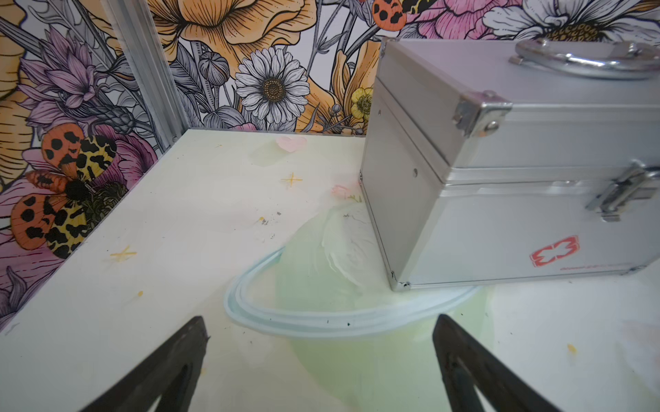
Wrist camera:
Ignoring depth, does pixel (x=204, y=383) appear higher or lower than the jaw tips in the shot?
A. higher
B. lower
B. lower
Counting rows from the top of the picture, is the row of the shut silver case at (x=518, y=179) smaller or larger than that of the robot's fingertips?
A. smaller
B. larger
A. smaller
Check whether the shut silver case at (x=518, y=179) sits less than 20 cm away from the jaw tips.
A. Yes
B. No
A. Yes
